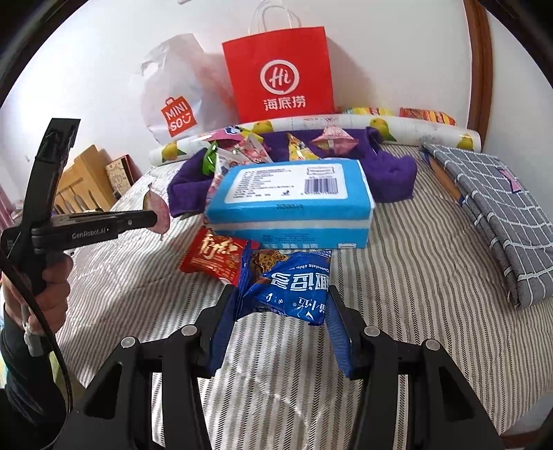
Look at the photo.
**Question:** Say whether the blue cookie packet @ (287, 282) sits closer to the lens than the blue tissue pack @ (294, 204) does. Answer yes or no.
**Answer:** yes

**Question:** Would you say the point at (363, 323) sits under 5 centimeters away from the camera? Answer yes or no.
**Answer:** no

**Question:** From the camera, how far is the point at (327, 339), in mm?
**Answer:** roughly 146 millimeters

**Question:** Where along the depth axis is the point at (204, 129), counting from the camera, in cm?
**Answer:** roughly 44.9 centimeters

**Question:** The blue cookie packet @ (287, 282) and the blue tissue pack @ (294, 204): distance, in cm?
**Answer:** roughly 8.6 centimeters

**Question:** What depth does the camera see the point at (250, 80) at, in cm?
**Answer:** roughly 38.1 centimeters

